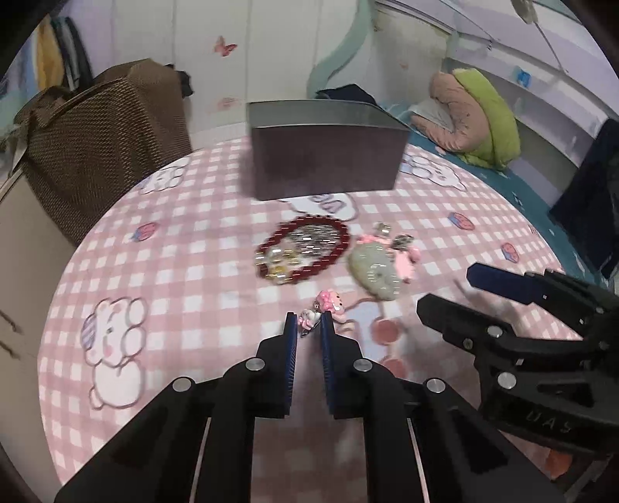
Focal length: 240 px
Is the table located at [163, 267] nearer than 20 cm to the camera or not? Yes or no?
yes
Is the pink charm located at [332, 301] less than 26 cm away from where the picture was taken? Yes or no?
yes
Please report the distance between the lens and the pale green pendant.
approximately 15.7 cm
